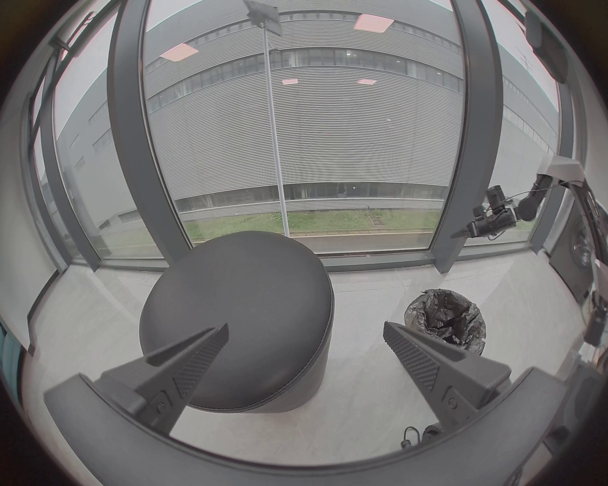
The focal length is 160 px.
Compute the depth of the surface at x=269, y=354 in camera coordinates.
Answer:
14.6 centimeters.
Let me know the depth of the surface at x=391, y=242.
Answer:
82.9 centimeters.
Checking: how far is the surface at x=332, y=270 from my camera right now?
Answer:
82.2 centimeters.
